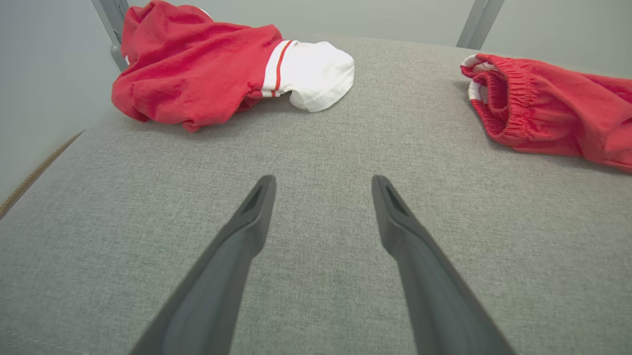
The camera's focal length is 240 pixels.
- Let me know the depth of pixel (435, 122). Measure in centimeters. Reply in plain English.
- Looking through the camera, pixel (435, 122) is about 24 cm away.
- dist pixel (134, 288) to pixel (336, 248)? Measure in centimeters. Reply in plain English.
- The Euclidean distance from pixel (134, 288) to pixel (336, 248) measures 13 cm.
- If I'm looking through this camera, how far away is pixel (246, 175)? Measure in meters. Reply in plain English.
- Looking through the camera, pixel (246, 175) is about 0.20 m away.
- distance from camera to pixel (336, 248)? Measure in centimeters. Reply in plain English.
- Seen from the camera, pixel (336, 248) lies at a depth of 17 cm.
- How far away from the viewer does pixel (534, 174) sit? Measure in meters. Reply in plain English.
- Along the camera's viewing axis, pixel (534, 174) is 0.20 m out.
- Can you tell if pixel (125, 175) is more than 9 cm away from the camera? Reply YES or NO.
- YES
